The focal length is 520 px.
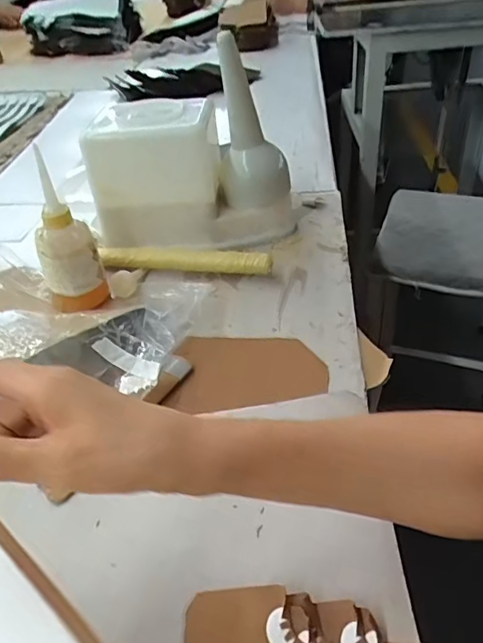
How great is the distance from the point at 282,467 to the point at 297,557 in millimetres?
124

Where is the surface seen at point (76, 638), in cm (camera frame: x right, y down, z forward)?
(-7.7, 14.8, 24.3)

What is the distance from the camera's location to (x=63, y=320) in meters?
0.511

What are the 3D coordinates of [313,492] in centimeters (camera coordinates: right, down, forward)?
(4.1, 9.6, 29.4)

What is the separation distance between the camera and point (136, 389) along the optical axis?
0.462 metres

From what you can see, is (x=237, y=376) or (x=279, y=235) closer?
(x=237, y=376)

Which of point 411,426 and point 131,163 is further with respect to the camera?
point 131,163

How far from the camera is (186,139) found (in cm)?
62.3

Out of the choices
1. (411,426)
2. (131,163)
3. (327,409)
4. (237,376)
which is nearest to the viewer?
(411,426)

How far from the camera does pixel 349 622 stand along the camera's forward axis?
12.40 inches

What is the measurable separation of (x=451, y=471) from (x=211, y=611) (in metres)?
0.173

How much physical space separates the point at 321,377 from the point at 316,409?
0.205 feet

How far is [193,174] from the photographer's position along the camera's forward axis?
2.092 feet

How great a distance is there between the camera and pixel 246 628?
1.054ft

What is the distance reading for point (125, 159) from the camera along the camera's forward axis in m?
0.623

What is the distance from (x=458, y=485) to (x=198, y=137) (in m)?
0.487

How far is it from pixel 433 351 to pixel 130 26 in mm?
1543

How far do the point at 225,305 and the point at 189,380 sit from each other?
123 mm

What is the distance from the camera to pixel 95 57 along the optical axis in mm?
1940

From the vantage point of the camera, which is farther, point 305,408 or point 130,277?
point 130,277

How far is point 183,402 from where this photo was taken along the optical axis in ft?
1.601

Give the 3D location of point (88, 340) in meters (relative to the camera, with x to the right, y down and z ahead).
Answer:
(-0.143, 0.018, 0.487)

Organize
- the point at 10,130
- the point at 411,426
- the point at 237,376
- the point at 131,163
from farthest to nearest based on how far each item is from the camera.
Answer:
1. the point at 10,130
2. the point at 131,163
3. the point at 237,376
4. the point at 411,426
